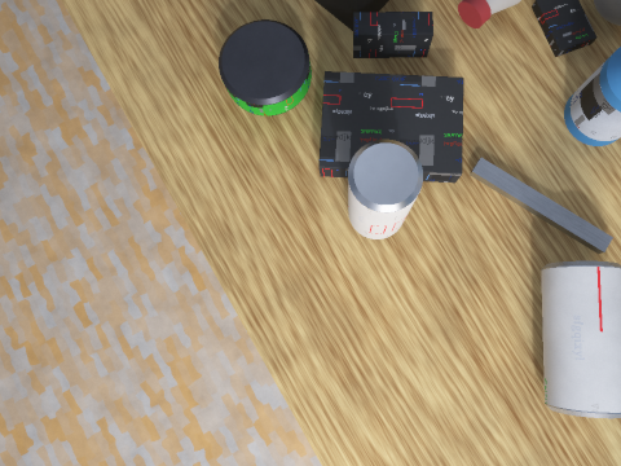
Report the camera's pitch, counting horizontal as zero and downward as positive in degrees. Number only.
80
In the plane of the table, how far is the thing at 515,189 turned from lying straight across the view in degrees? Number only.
34
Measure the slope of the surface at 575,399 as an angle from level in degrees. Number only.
39
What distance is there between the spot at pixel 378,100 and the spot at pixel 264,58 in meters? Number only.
0.11
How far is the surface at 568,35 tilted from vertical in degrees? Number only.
90
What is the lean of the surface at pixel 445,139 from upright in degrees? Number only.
90
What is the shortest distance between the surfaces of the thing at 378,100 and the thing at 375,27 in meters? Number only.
0.03
